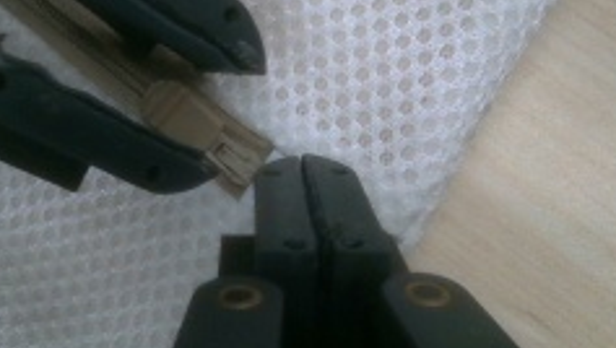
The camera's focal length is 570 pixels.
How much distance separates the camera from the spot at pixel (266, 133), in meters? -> The depth is 0.111 m.
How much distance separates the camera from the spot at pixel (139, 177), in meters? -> The depth is 0.090 m.
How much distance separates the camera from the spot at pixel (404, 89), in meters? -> The depth is 0.112 m.
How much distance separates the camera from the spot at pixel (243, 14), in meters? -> The depth is 0.095 m.
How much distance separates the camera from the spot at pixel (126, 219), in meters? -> The depth is 0.109 m.
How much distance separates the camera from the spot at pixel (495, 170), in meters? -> The depth is 0.117 m.
